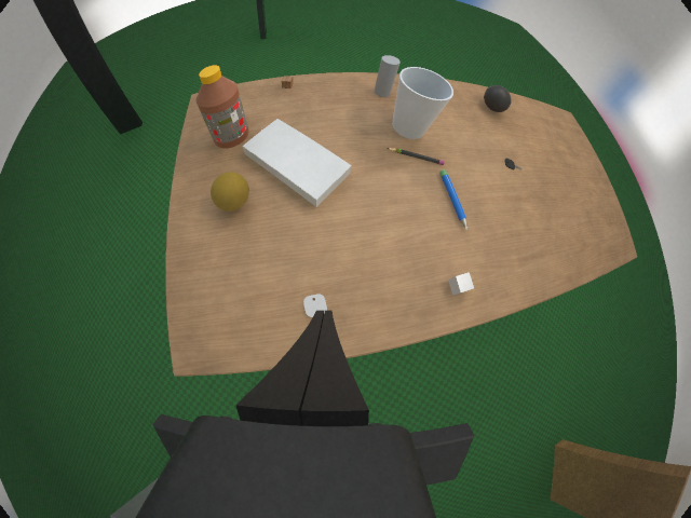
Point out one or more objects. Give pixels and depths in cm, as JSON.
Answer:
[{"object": "cup", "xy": [417, 106], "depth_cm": 34.0}, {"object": "marker", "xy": [454, 198], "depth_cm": 38.5}, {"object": "box", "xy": [297, 161], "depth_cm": 36.1}, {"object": "pencil", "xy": [417, 155], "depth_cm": 40.6}, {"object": "cube", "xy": [461, 283], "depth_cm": 33.3}, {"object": "ball", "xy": [230, 191], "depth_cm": 30.8}]

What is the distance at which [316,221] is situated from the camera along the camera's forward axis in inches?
14.23

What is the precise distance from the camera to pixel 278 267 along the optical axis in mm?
338

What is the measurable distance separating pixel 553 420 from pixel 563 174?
1.603m

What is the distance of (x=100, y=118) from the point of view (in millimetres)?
1389

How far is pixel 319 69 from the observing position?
5.405 ft

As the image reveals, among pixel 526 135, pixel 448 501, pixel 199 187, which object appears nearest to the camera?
pixel 199 187

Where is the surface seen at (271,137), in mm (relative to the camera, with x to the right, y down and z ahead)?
(-115, -189, 370)

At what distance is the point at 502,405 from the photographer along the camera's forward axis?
43.59 inches

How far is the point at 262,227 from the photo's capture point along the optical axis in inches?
13.84

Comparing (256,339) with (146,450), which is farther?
(146,450)

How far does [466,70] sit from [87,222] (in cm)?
336.4

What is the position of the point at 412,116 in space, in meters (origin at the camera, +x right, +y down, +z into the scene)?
(0.106, -0.225, 0.364)

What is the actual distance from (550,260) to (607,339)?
2017mm

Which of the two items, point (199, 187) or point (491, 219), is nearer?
point (199, 187)

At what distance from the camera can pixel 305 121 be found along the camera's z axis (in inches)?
16.24

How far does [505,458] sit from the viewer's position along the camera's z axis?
1.013 meters

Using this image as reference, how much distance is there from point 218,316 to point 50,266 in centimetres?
206.1
